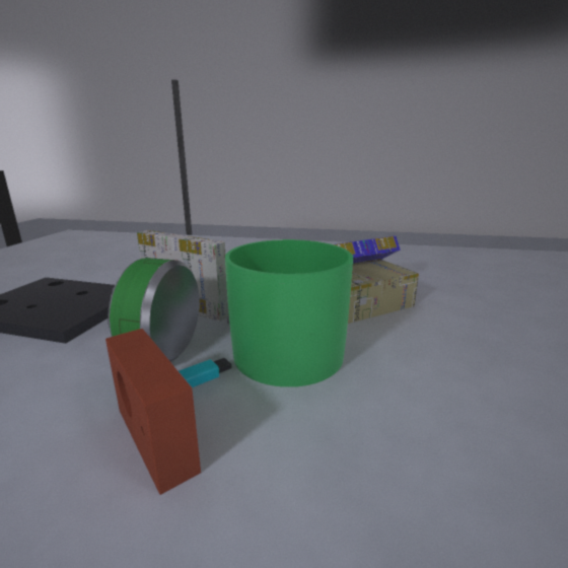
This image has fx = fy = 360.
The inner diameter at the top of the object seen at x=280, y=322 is 9 centimetres.
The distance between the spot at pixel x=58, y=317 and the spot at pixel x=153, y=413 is 25 centimetres.
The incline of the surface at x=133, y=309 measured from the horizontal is 65 degrees.
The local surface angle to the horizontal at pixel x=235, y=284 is 89 degrees.
